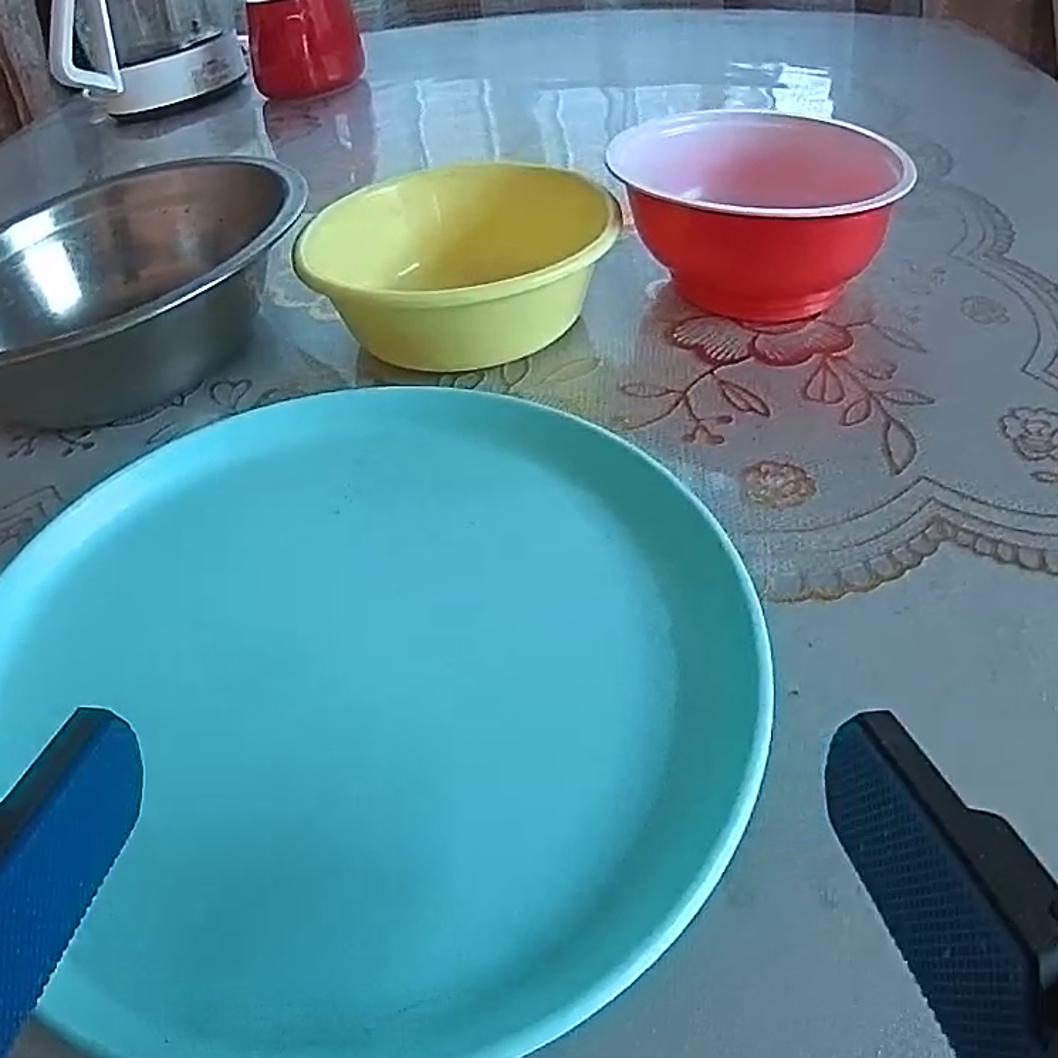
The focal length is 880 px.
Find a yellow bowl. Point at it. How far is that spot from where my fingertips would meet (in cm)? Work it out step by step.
Where the fingertips would meet: pixel (487, 701), depth ≈ 12.9 cm
Yellow bowl: pixel (472, 293), depth ≈ 25.9 cm
Ahead = object depth - fingertip depth = 25.9 - 12.9 = 13.0 cm
Right of the fingertips ≈ -0.3 cm
Down from the fingertips ≈ -8.7 cm
Total distance = √(ahead² + right² + down²) = √(13.0² + (-0.3)² + (-8.7)²) = 15.6 cm
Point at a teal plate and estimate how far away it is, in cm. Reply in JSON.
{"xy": [432, 658], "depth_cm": 20.5}
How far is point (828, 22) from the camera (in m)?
0.704
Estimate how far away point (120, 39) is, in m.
0.644
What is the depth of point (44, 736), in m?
0.195
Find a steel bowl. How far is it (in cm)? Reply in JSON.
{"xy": [172, 240], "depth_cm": 36.7}
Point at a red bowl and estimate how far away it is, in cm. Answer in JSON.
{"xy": [811, 215], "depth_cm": 25.4}
